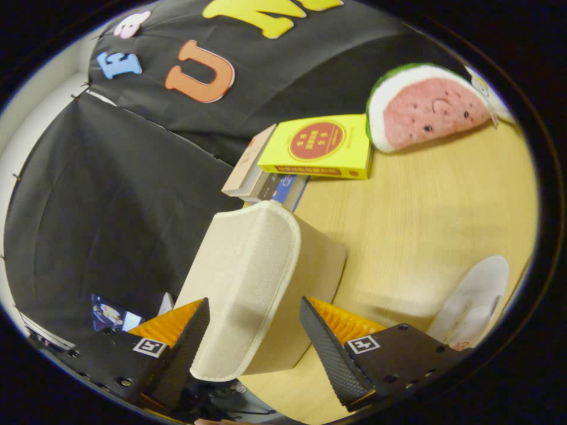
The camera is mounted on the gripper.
| d(the yellow box at (318, 147), the storage box at (253, 283)) | 333 mm |
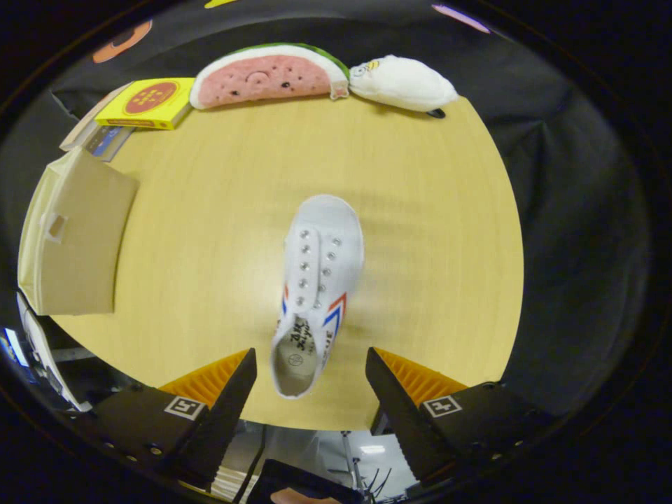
| d(the spot at pixel (351, 369), the wooden table at (423, 210)) | 251 mm |
